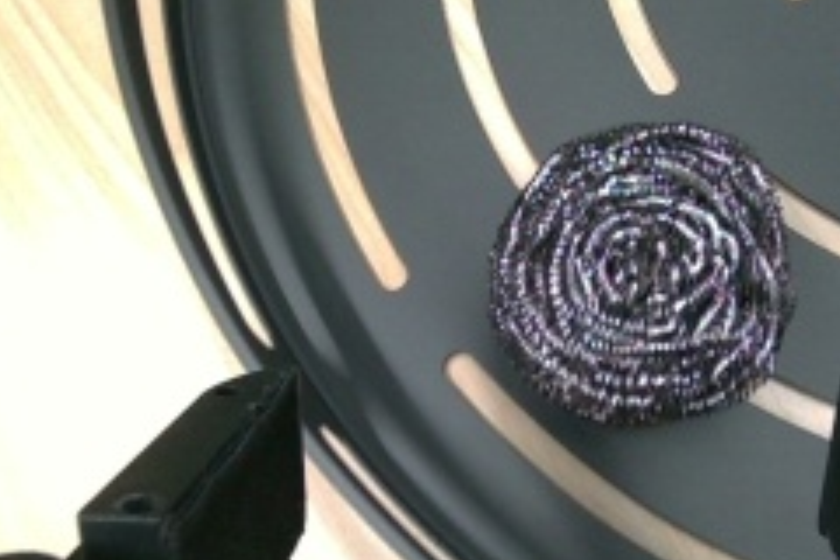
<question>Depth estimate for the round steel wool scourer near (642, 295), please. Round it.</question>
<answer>Roughly 14 cm.</answer>
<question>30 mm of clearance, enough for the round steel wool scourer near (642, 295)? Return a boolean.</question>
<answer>False</answer>
